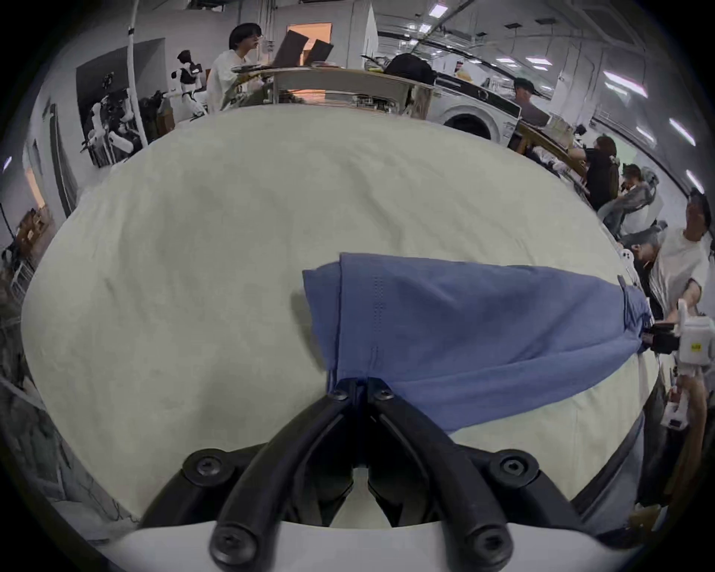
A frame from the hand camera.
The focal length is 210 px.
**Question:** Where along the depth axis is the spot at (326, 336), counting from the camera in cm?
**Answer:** About 11.0 cm.

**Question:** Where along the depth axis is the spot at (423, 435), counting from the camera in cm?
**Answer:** About 6.0 cm.

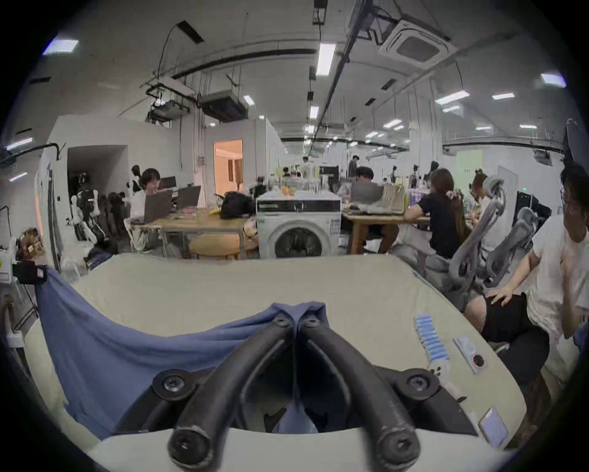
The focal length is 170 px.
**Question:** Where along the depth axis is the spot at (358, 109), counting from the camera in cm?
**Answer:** About 601.7 cm.

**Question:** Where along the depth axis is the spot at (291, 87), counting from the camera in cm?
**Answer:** About 507.1 cm.

